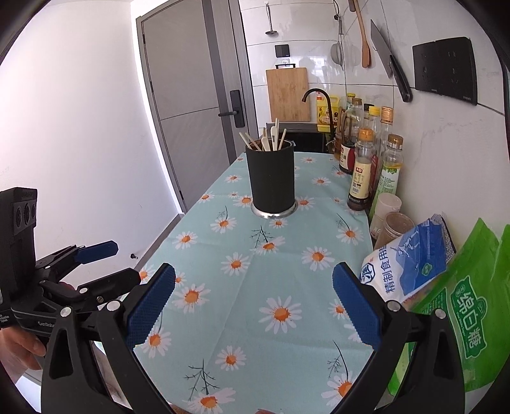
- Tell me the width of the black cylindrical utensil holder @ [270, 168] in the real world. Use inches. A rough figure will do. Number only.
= 4
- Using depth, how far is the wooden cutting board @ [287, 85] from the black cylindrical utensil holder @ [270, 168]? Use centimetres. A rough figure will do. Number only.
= 94
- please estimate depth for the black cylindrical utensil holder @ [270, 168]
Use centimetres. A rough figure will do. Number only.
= 40
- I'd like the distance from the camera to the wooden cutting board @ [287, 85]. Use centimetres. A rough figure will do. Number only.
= 101
